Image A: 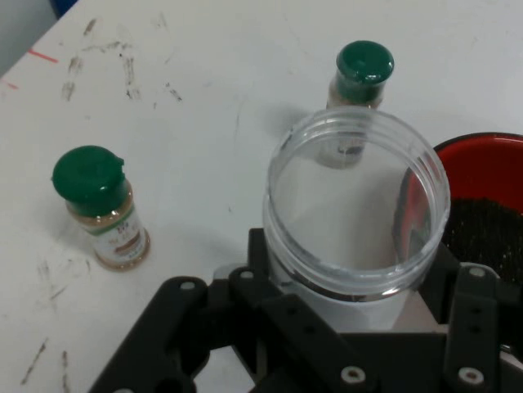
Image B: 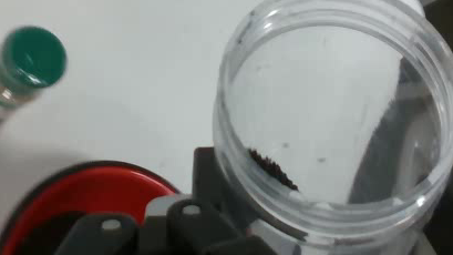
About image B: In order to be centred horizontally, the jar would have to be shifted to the left.
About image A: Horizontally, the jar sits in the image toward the left.
